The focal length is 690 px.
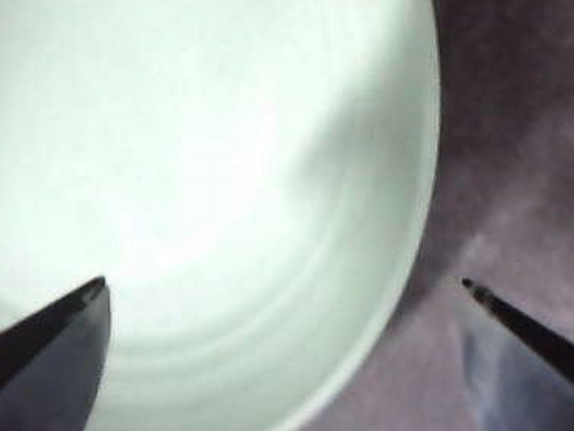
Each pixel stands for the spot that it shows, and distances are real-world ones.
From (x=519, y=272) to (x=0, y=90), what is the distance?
0.479ft

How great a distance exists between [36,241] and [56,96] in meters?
0.04

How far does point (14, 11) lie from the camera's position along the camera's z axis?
186mm

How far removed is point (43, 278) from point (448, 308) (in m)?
0.12

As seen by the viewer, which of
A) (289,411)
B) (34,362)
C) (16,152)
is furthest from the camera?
(16,152)

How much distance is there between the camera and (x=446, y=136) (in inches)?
6.11

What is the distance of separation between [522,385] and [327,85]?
8.2 cm

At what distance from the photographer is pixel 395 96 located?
6.14 inches

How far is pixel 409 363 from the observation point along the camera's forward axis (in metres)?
0.17

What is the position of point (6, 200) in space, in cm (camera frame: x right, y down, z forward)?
(-8.2, -0.5, 20.6)

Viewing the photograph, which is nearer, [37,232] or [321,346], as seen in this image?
[321,346]

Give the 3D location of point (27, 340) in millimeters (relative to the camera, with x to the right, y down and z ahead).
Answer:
(-37, 18, 102)

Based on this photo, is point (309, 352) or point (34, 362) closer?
point (34, 362)

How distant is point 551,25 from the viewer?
5.55 inches

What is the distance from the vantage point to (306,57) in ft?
0.53

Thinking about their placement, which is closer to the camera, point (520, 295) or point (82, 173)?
point (520, 295)

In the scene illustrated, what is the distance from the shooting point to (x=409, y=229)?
0.16m

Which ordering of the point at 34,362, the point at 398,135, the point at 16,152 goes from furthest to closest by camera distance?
the point at 16,152
the point at 398,135
the point at 34,362

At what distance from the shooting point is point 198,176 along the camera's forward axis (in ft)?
0.59

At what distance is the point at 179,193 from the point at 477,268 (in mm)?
78

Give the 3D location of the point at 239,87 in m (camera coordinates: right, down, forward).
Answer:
(-0.012, -0.032, 0.169)

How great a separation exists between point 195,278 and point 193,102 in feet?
0.16

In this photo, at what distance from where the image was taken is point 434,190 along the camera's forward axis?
16.0 cm
